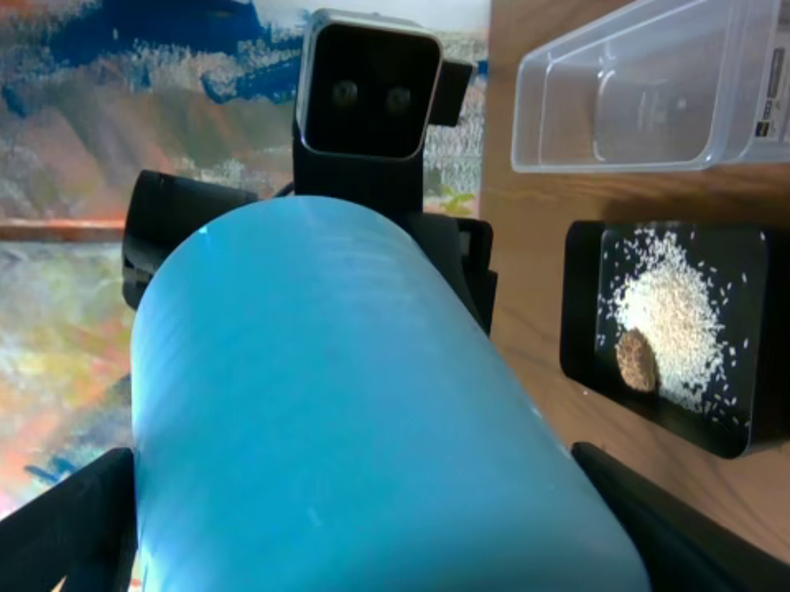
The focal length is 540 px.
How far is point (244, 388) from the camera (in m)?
0.074
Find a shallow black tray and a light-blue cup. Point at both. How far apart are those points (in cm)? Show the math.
Shallow black tray: pixel (764, 293), depth ≈ 37.5 cm
Light-blue cup: pixel (354, 462), depth ≈ 6.1 cm
Gap in the image plane ≈ 29.3 cm
Depth gap = 37.5 - 6.1 = 31.4 cm
Total distance = sqrt(gap in the image plane^2 + depth gap^2) = sqrt(29.3^2 + 31.4^2) = 42.9 cm
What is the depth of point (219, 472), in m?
0.067
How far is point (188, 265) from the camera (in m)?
0.104
